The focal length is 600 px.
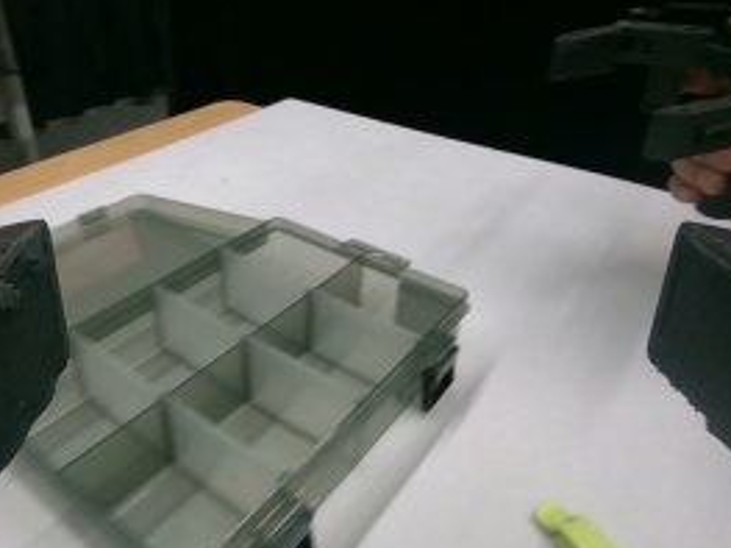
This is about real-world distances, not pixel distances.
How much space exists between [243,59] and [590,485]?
3.989ft

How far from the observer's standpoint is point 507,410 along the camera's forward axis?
30.0 cm

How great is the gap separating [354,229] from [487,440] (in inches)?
8.06

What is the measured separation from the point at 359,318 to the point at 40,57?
7.561ft

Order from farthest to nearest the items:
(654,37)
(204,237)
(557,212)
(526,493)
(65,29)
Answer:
(65,29) > (557,212) > (204,237) > (654,37) > (526,493)

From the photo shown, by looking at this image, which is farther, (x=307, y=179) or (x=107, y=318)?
(x=307, y=179)

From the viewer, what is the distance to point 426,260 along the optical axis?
0.41m

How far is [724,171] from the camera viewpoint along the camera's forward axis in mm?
350

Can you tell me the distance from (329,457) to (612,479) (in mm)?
130

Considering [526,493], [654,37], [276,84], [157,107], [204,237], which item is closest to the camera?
[526,493]

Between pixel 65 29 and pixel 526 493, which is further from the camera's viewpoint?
pixel 65 29

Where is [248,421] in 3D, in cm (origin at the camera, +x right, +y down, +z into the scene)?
(-5.4, 6.8, 27.5)

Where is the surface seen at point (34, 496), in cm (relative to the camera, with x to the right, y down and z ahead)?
(-13.4, 9.0, 23.2)

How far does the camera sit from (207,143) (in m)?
0.57

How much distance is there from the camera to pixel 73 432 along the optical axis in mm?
257

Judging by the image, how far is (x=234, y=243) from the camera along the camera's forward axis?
0.34 meters

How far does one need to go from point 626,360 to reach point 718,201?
10.8 centimetres

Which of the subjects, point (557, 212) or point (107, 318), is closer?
point (107, 318)

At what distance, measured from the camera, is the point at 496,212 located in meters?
0.48

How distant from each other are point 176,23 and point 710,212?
54.16 inches

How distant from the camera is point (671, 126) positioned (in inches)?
10.50

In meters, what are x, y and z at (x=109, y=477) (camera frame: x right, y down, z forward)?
(-0.097, 0.077, 0.221)

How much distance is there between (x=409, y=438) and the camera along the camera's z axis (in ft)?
0.92
